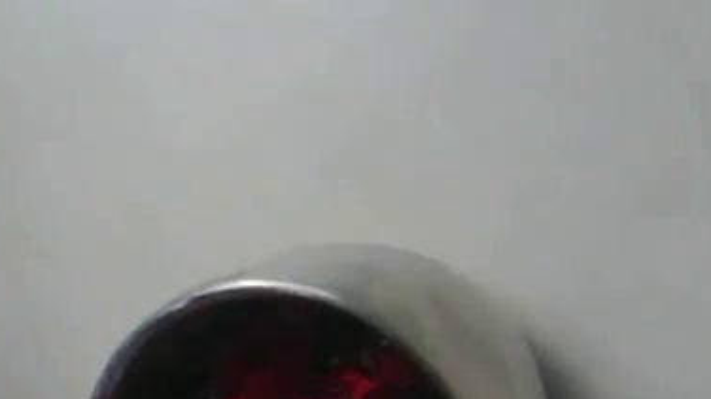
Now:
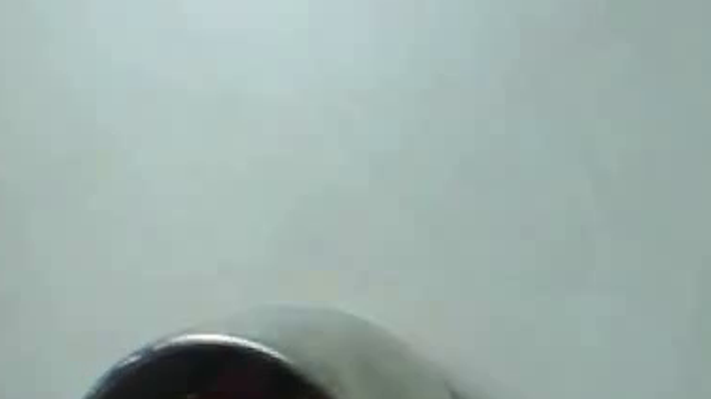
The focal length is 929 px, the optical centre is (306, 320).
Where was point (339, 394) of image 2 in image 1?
[427, 345]
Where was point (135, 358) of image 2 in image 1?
[174, 307]
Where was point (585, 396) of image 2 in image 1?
[680, 332]
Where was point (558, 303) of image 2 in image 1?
[650, 226]
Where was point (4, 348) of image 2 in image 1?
[10, 288]
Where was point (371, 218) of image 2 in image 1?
[427, 132]
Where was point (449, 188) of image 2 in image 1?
[520, 94]
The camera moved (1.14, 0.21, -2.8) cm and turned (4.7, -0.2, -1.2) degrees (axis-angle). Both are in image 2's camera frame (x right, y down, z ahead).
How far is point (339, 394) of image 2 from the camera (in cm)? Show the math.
Same point in image 1: (427, 345)
Lens distortion: small
With the camera's turn undone = (427, 345) rotated by (-4.7, 0.2, 1.2) degrees = (430, 424)
Disparity in x = 430 − 339 = 91 px
Pixels from centre = 430 − 306 = 124 px
Depth = (focal length × move right − pixels from centre × move ahead) ÷ disparity = (929 × 1.14 − 124 × (-2.8)) ÷ 91 = (1059.06 − (-347.2)) ÷ 91 = 1406.26 ÷ 91 = 15.5 cm
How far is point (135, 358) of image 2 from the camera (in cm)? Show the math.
Same point in image 1: (174, 307)
Lens distortion: small
With the camera's turn undone = (174, 307) rotated by (-4.7, 0.2, 1.2) degrees = (177, 381)
Disparity in x = 177 − 135 = 42 px
Pixels from centre = 177 − 306 = -129 px
Depth = (focal length × move right − pixels from centre × move ahead) ÷ disparity = (929 × 1.14 − (-129) × (-2.8)) ÷ 42 = (1059.06 − 361.2) ÷ 42 = 697.86 ÷ 42 = 16.6 cm
